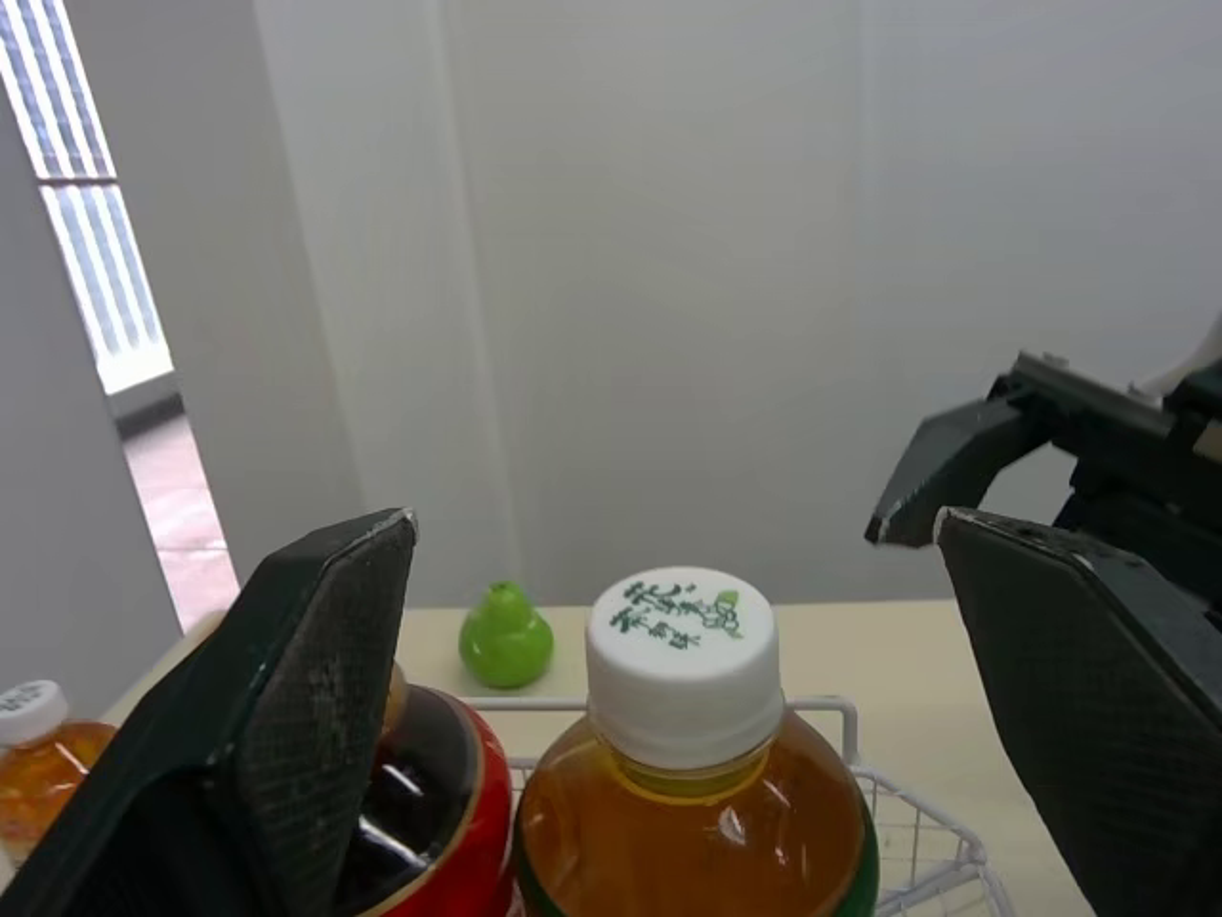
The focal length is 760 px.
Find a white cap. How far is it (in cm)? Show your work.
Position in the image: (680, 639)
Edge pixels: (680, 567), (689, 768)
Apparent size = sqrt((689 - 680)^2 + (768 - 567)^2) = 201 px
Real size ≈ 3.0 cm
Distance = focal length * real size / apparent size = 760 * 3.0 / 201 = 11.3 cm
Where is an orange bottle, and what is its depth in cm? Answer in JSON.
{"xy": [52, 749], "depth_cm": 35.9}
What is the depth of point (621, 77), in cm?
84.7
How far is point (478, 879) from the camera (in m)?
0.133
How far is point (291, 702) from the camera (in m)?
0.064
